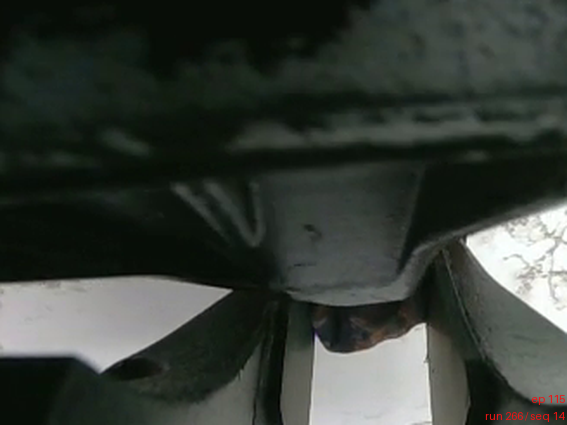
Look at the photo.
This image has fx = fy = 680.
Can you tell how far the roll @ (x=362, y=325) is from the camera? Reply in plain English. About 0.133 metres.
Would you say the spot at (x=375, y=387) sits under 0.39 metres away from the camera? Yes
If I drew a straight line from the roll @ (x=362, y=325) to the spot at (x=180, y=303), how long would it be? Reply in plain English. I'd say 0.054 metres.
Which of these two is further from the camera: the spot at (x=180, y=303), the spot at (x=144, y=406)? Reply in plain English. It's the spot at (x=180, y=303).
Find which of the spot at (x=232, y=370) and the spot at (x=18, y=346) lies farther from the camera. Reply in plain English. The spot at (x=18, y=346) sits farther back.
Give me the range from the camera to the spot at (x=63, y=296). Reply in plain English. It's 0.173 metres away.
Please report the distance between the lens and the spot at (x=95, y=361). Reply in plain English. The depth is 0.180 metres.
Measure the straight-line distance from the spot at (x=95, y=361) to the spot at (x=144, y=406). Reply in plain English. They're about 0.141 metres apart.
